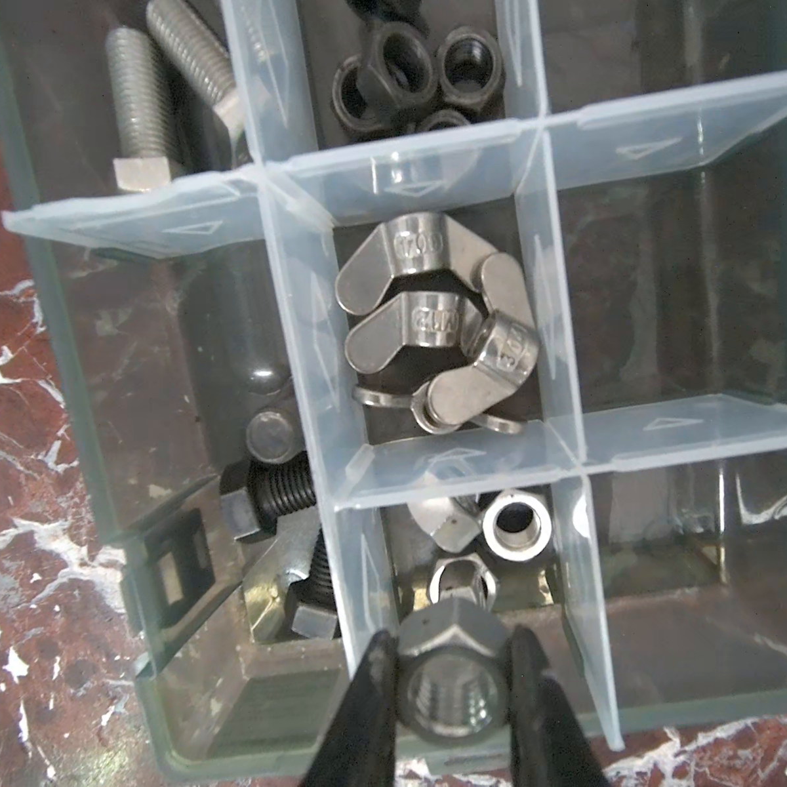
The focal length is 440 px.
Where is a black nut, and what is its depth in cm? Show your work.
Position in the image: (399, 72)
Endpoints: (356, 86), (433, 59)
Apparent size = √((433 − 356)² + (86 − 59)²) = 82 px
Physical size ≈ 2.4 cm
Depth = focal length × physical size ÷ apparent size = 440 × 2.4 ÷ 82 = 12.9 cm
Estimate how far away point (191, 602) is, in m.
0.139
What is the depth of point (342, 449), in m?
0.123
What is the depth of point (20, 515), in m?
0.171
